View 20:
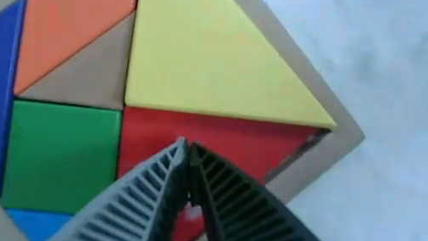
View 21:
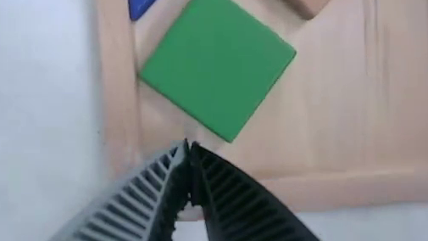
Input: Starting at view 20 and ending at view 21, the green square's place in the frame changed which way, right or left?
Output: right
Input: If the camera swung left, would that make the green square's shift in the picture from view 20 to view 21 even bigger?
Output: yes
